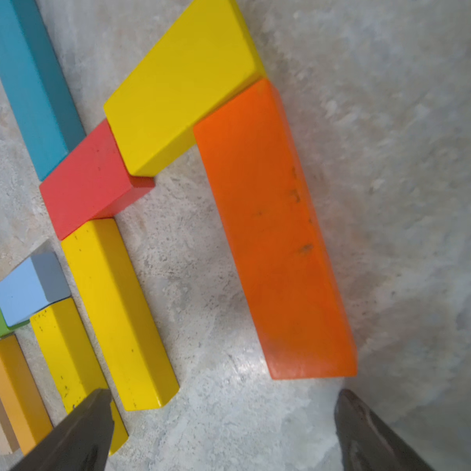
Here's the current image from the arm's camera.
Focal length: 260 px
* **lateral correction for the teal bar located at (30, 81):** left
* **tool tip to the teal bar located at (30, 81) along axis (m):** 0.09
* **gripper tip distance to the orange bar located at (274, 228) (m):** 0.06
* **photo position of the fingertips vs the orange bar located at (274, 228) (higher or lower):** lower
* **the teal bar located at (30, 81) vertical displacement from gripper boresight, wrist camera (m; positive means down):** -0.10
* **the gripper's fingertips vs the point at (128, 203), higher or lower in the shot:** lower
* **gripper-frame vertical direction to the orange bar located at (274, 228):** up
